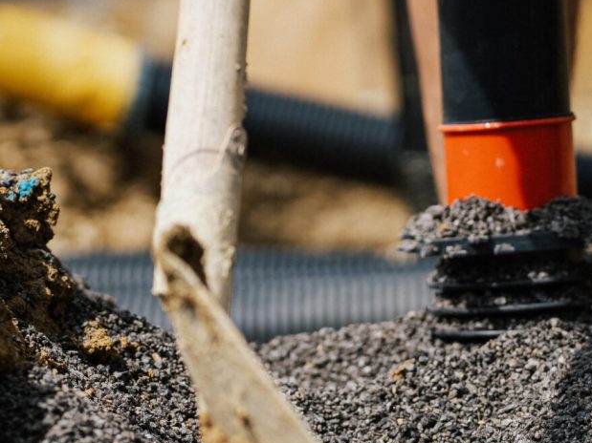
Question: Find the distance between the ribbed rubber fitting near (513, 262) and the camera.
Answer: 150.6 centimeters

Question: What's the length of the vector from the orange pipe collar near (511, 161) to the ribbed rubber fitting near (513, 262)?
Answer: 9.0 centimeters

